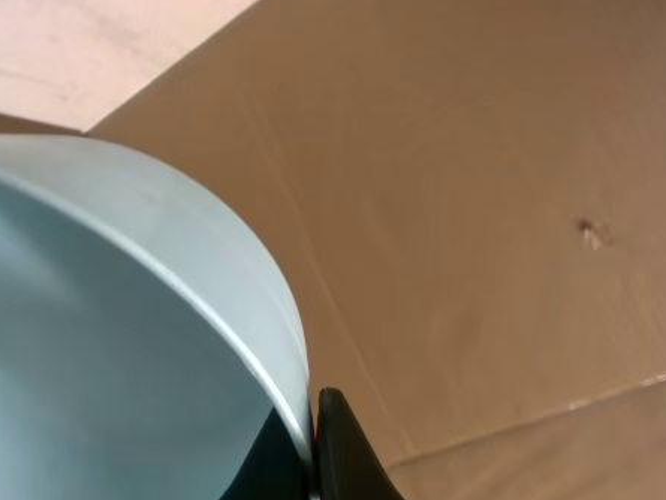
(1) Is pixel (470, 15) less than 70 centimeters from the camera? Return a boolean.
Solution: True
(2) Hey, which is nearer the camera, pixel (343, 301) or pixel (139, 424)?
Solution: pixel (139, 424)
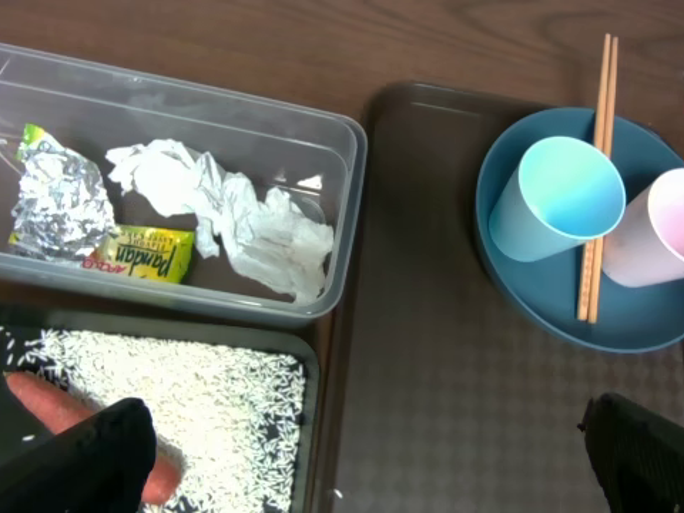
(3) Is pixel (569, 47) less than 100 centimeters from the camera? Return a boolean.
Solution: True
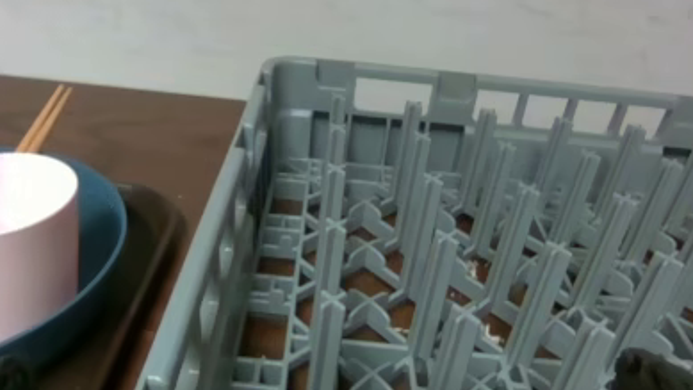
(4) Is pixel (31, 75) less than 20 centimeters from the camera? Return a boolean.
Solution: False
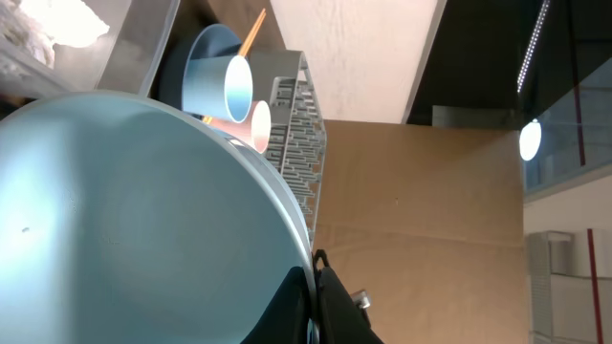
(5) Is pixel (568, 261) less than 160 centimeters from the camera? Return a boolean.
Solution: False
